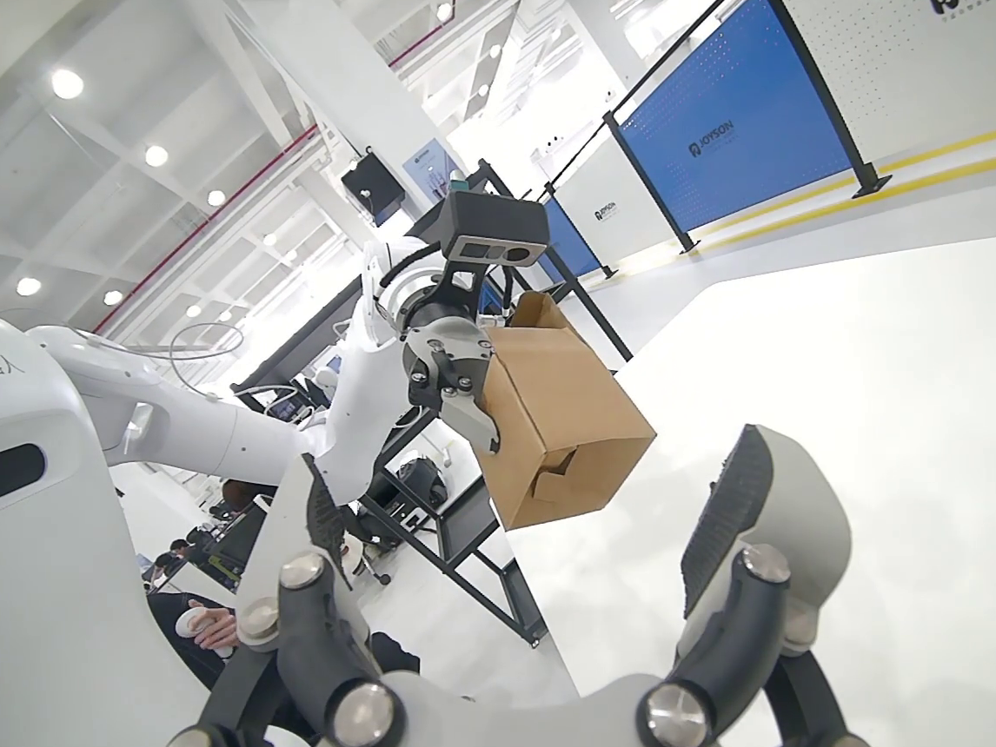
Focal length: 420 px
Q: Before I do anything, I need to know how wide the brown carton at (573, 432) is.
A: 10.7 cm
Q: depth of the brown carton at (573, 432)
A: 23.8 cm
